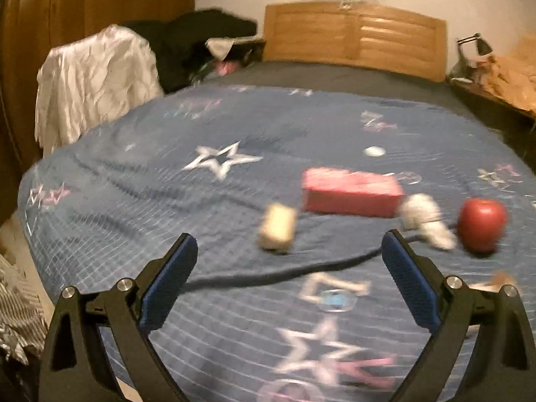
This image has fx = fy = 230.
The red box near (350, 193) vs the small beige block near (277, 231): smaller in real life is the small beige block.
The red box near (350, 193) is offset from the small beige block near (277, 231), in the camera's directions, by 0.09 metres right, 0.04 metres up and 0.04 metres forward.
